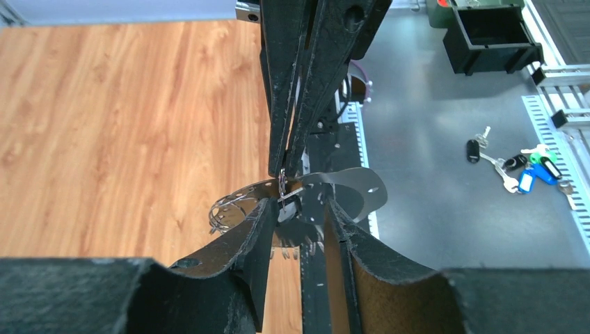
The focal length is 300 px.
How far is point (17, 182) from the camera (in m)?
0.55
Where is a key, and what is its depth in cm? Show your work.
Pixel: (564, 186)
Endpoints: (562, 181), (576, 210)
Span in pixels = sqrt((576 - 562)^2 + (210 - 181)^2) = 32 px
Real span: about 5.3 cm
Depth = focal length * real span / span in pixels = 300 * 5.3 / 32 = 49.7 cm
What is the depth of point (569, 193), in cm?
52.4
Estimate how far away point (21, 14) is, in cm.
75.7
